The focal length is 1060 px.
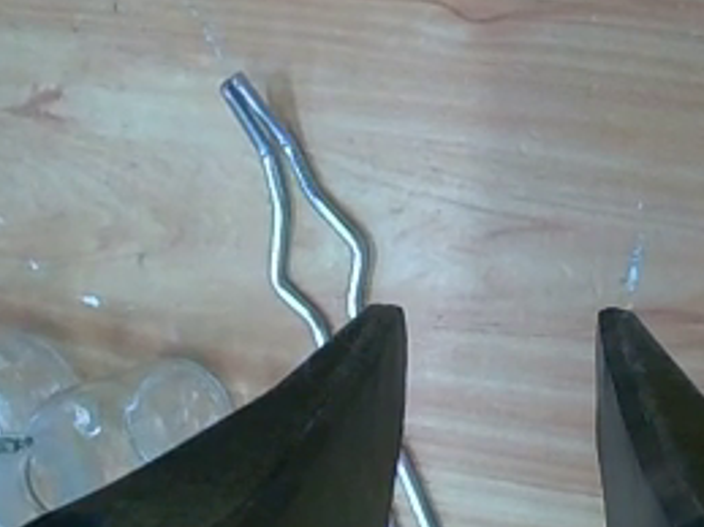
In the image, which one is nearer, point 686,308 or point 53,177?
point 686,308

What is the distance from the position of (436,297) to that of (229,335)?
2.97 inches

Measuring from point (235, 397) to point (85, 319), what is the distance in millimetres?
63

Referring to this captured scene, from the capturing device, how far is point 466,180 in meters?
0.331

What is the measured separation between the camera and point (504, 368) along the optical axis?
1.092 ft

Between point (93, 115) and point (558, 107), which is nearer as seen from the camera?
point (558, 107)

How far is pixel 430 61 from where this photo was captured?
1.085 ft

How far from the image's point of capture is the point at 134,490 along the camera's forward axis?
0.090 meters

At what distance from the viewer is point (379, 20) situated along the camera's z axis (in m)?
0.336

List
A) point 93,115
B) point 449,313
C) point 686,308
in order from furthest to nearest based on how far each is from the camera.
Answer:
point 93,115, point 449,313, point 686,308

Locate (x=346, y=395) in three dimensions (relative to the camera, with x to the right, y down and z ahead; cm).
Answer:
(0.0, 1.3, 11.0)

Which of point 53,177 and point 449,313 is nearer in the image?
point 449,313

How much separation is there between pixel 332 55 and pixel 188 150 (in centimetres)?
6.1

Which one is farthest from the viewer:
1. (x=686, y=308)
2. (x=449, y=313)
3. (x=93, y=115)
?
(x=93, y=115)

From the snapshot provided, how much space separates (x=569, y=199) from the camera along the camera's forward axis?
0.318 meters

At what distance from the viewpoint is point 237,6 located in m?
0.356

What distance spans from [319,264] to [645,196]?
11.0 cm

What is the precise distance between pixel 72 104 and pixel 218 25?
0.063 metres

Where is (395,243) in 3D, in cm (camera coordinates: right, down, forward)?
(1.5, -0.7, 34.3)

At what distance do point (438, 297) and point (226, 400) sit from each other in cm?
8.4

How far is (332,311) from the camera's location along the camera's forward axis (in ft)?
1.164

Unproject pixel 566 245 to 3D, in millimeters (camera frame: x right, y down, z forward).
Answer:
(66, -5, 320)

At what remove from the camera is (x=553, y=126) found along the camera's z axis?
1.041ft
